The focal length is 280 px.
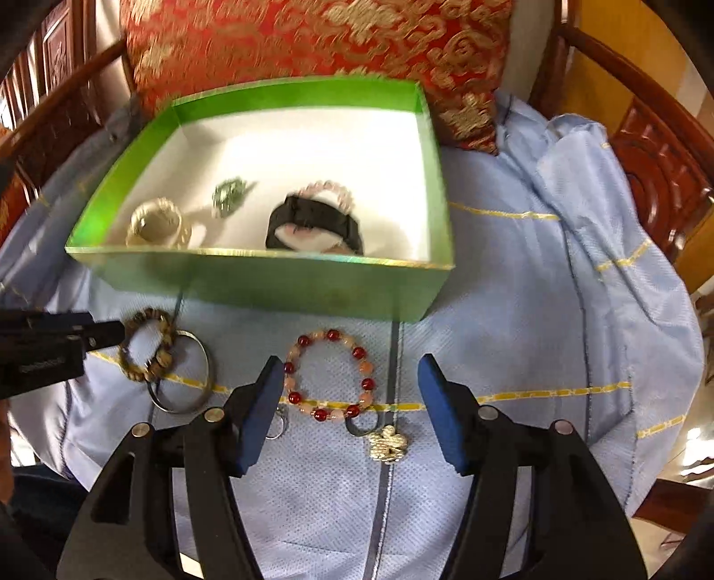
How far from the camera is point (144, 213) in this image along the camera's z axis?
173mm

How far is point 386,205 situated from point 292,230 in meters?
0.102

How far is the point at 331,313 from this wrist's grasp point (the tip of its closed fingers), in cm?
5.3

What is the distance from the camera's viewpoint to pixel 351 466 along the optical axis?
137 mm

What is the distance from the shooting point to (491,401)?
147mm

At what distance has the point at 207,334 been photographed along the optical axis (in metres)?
0.173

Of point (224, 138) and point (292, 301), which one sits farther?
point (224, 138)

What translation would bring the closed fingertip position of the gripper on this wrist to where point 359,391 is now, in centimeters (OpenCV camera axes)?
(0.3, 2.4, 3.0)

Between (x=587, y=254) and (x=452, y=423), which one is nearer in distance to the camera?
(x=452, y=423)

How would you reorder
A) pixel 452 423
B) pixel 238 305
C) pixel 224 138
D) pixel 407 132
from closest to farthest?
1. pixel 452 423
2. pixel 238 305
3. pixel 407 132
4. pixel 224 138

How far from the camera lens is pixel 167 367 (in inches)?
6.26

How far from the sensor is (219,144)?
268 millimetres

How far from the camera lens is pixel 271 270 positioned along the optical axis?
0.424 ft

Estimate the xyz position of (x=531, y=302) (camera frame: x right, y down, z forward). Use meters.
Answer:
(0.136, 0.009, 0.177)

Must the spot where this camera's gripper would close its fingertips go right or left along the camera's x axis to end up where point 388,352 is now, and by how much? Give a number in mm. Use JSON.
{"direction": "right", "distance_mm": 21}

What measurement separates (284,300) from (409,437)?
11.2cm

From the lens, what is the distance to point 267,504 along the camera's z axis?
12.3cm

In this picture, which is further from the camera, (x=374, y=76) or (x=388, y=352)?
(x=374, y=76)

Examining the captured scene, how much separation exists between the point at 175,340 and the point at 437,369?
17.8 cm

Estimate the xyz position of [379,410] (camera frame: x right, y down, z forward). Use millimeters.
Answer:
(16, 71, 153)

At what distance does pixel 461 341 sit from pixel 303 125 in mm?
255

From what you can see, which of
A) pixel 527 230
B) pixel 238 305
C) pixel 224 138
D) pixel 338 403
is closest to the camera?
pixel 338 403

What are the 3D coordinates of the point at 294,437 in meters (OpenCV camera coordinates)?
(-0.035, 0.088, 0.146)

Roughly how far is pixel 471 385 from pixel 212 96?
0.353m

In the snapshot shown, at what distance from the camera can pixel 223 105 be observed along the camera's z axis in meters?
0.223

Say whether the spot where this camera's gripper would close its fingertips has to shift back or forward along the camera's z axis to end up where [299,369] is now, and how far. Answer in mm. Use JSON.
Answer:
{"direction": "forward", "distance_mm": 36}

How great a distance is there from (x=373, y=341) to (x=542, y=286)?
143 millimetres
